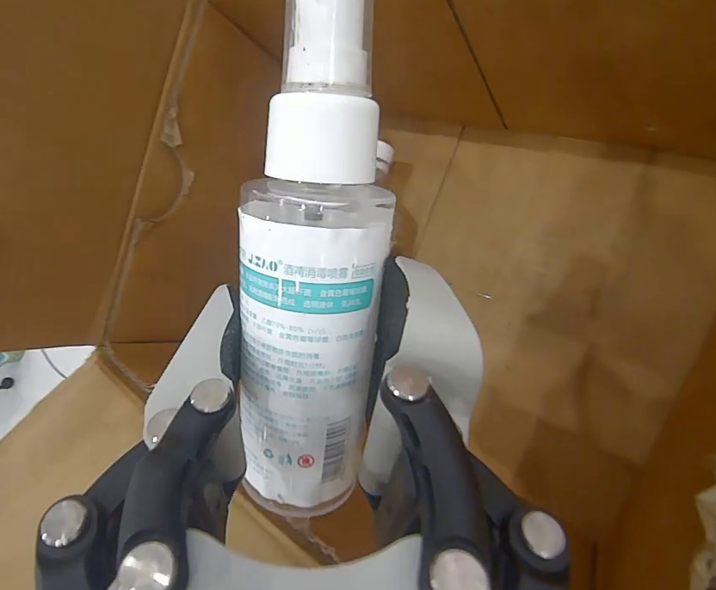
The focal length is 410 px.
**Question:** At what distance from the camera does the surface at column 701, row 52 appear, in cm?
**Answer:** Estimated at 15.0 centimetres.

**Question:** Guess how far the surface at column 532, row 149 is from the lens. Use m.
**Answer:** Close to 0.278 metres.

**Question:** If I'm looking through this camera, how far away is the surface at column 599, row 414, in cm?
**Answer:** Around 24.7 centimetres.

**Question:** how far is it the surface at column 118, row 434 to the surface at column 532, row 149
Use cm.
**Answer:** Estimated: 30.3 centimetres.

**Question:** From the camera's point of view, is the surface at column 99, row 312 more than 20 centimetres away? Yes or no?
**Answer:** Yes

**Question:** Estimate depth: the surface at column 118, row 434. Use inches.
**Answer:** 8.0 inches from the camera.

